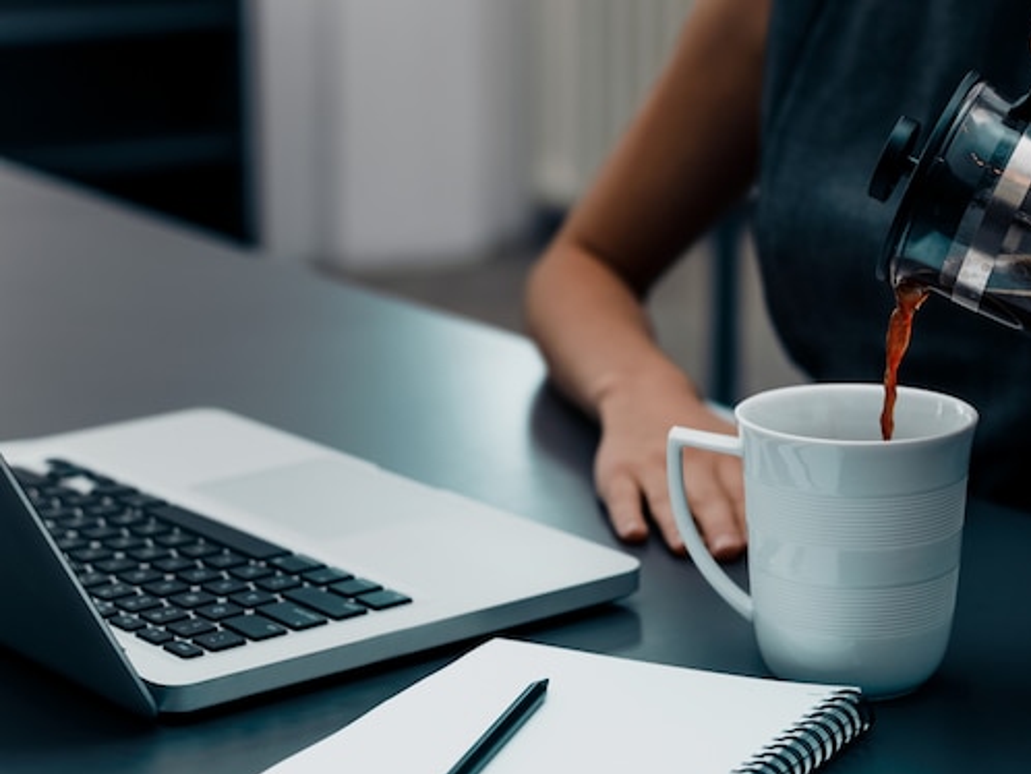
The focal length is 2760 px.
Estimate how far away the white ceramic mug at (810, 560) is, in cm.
101.3
